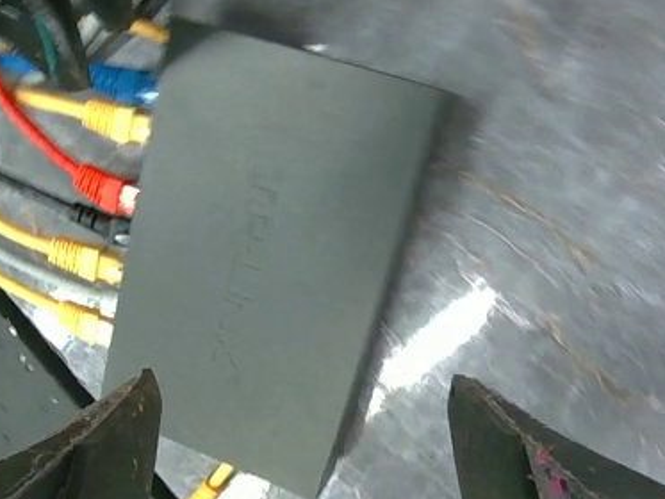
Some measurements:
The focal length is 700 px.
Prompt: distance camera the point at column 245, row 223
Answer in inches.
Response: 9.9 inches

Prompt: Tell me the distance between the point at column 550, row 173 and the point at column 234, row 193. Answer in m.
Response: 0.110 meters

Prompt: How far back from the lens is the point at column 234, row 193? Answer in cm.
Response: 25.1 centimeters

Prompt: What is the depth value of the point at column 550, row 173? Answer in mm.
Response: 245 millimeters

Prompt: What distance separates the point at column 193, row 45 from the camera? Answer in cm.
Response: 24.7 centimeters

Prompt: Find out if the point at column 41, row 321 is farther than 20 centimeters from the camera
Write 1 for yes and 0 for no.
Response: 1

